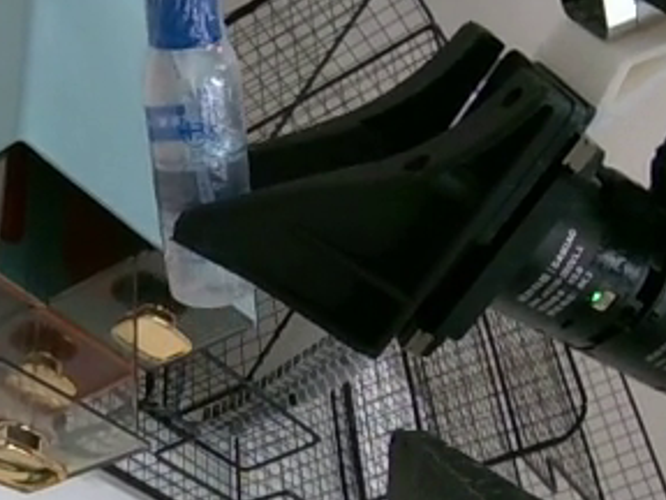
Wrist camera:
<question>closest to cam between point column 227, row 160 and point column 49, row 135?</question>
<answer>Point column 227, row 160.</answer>
<question>Estimate how far from the lens point column 662, row 339 is.</question>
<answer>~335 millimeters.</answer>
<question>Is point column 454, row 151 set back farther from the camera than point column 345, row 135?</question>
<answer>No.</answer>
<question>Need depth of point column 190, row 163 from the camera.</question>
<answer>~290 millimeters.</answer>
<question>At what distance from the camera does point column 142, row 313 appear?</question>
<answer>~409 millimeters.</answer>
